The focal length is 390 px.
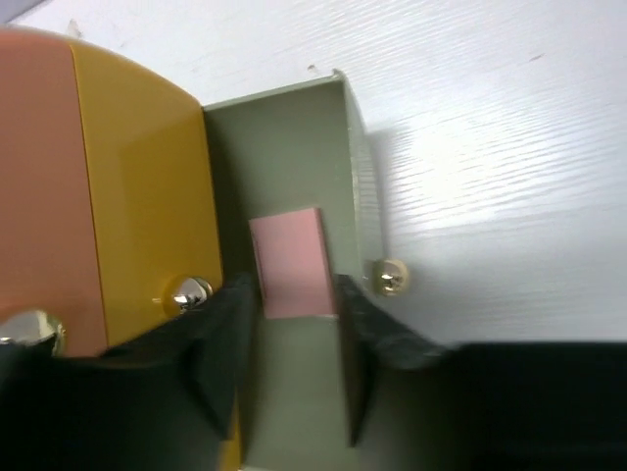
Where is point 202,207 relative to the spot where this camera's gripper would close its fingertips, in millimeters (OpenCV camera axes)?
(-51, -34, 61)

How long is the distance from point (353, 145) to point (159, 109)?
0.098 metres

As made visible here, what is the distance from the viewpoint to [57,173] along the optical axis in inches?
5.35

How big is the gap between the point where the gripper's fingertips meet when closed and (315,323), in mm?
69

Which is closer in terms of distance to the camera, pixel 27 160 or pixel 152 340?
pixel 152 340

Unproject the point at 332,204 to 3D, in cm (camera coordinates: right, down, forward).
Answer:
(1.4, -1.8, 20.0)

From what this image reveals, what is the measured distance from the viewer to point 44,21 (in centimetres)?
39.7

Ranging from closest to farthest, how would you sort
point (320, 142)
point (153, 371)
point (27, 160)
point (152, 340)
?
1. point (153, 371)
2. point (152, 340)
3. point (27, 160)
4. point (320, 142)

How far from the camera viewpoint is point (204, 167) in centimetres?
21.7

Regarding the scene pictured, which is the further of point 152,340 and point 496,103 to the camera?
point 496,103

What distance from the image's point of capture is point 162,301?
0.174 metres

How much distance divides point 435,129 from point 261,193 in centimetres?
13.5

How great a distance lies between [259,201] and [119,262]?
0.271 ft

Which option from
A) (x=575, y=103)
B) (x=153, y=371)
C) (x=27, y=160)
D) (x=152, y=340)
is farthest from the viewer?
(x=575, y=103)

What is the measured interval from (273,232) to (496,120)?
165mm

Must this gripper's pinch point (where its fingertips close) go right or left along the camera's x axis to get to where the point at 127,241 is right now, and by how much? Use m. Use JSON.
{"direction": "left", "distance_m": 0.070}

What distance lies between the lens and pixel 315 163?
0.202m

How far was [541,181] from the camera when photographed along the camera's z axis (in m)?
0.242

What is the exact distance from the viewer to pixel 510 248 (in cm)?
25.0

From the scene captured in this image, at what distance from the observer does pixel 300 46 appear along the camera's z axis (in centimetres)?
29.7

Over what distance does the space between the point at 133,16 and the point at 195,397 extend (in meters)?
0.391

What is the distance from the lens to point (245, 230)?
217 mm

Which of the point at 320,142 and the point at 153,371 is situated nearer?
the point at 153,371

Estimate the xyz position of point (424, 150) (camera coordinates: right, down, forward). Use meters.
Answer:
(0.083, -0.062, 0.267)

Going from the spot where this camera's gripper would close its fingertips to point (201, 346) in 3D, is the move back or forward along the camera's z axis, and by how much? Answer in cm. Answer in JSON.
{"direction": "back", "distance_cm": 6.8}

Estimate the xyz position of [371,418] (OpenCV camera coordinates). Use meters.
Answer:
(0.011, 0.031, 0.066)

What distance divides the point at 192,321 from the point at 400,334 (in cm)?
5.0
